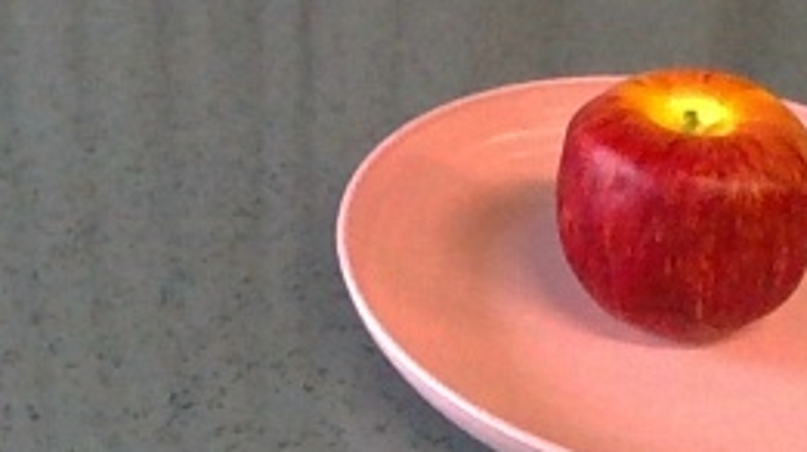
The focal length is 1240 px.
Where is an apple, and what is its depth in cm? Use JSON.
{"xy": [687, 196], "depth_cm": 31.0}
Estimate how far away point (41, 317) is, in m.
0.356
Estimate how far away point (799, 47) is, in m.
0.530
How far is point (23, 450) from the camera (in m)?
0.309
